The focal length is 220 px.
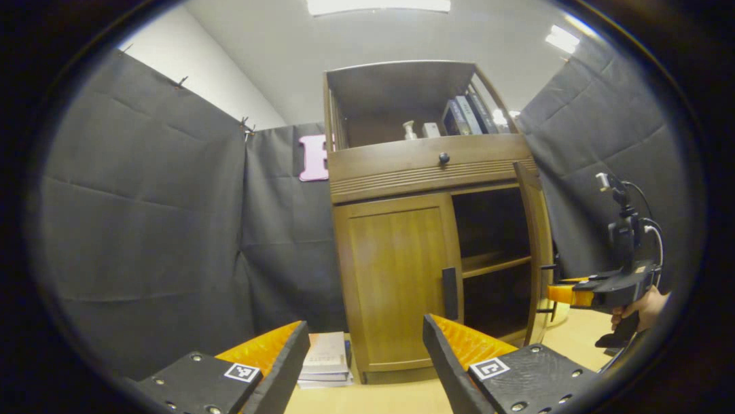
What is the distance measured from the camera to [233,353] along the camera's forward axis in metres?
0.068

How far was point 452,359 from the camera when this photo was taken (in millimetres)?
72

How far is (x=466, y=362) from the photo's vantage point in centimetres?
6.8

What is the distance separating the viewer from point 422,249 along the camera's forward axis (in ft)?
1.127
